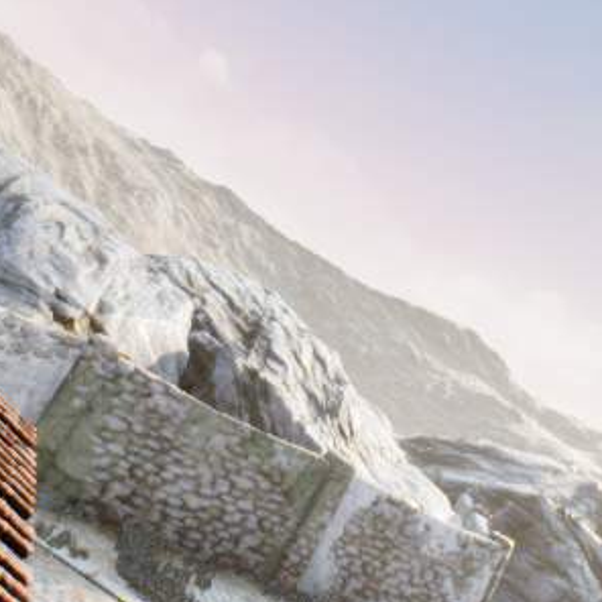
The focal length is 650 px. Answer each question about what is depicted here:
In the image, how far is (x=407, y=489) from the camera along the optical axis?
25.6m

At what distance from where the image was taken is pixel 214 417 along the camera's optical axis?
49.9 feet

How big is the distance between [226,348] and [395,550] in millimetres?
7014

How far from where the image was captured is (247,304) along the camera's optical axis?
26.9m

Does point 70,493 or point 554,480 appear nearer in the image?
point 70,493

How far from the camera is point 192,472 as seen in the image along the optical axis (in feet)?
49.8

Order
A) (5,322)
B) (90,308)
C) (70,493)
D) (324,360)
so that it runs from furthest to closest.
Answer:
(324,360) → (90,308) → (70,493) → (5,322)

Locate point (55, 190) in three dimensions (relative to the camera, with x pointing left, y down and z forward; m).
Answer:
(7.25, -3.48, 20.41)

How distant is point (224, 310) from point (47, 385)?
11.0 m

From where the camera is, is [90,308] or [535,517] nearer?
[90,308]

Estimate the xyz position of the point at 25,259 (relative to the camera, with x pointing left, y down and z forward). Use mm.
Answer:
(6022, -1050, 15371)

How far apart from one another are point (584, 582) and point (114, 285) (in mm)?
21269

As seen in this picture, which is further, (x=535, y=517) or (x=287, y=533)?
(x=535, y=517)

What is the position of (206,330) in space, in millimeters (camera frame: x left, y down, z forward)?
(2973, 829, 22396)

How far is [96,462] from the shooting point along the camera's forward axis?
14.4 m

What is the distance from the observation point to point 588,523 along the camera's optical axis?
109 ft

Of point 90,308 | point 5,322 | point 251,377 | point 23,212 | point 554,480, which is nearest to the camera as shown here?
point 5,322

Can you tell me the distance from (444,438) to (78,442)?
29.1 metres

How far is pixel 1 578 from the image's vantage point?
153 inches

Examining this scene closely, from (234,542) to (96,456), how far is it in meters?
3.76

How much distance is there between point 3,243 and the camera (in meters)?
15.3

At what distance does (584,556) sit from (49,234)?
79.1 feet

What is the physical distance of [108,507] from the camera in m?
14.7
